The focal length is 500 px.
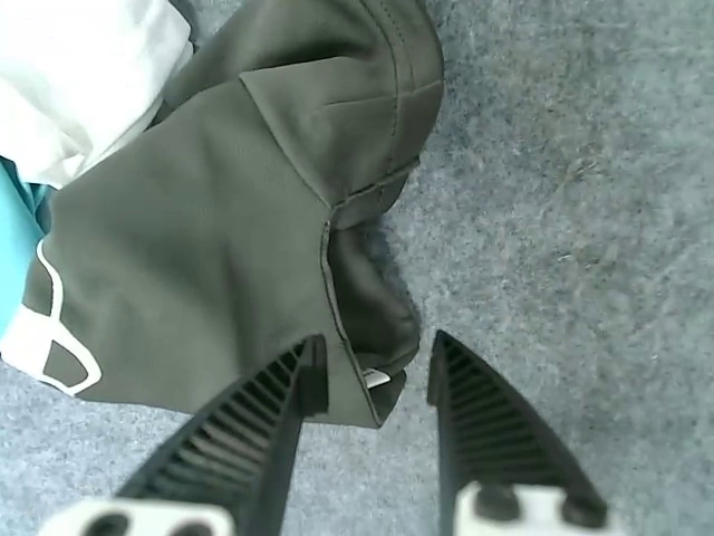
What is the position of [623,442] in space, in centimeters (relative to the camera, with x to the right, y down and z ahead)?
(12.9, 8.4, 24.3)

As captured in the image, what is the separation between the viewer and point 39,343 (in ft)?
0.530

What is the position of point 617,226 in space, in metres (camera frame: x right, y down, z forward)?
(0.113, -0.018, 0.218)

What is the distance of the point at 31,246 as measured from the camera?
0.197m

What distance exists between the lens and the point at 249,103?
0.165m

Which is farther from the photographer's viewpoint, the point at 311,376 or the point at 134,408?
the point at 134,408

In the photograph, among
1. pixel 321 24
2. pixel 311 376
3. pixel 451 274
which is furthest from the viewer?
pixel 451 274

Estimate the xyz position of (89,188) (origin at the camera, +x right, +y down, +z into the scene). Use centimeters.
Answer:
(-7.9, -2.4, 15.1)

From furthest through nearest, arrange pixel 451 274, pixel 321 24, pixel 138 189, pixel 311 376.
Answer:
pixel 451 274 → pixel 321 24 → pixel 138 189 → pixel 311 376

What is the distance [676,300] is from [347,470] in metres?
0.172

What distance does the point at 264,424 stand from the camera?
96 millimetres

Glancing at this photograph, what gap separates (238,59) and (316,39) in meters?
0.030

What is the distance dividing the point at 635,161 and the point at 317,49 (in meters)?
0.139

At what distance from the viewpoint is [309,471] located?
25.1 centimetres

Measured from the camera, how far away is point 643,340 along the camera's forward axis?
0.230 meters

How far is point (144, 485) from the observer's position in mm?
81

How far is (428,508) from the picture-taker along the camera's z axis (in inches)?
9.95

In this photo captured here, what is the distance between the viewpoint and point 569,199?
0.216 meters

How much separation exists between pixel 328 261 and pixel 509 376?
0.110 m

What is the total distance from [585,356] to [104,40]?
0.234m

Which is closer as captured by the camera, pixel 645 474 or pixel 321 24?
pixel 321 24

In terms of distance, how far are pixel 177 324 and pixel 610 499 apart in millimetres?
226
